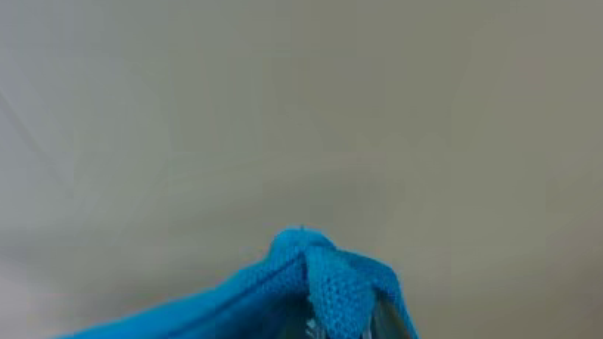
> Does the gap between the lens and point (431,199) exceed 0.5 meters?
no
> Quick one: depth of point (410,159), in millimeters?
292
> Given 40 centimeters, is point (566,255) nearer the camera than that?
yes
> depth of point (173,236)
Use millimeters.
409
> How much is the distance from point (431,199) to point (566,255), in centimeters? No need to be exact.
11
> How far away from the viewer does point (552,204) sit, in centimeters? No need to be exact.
29
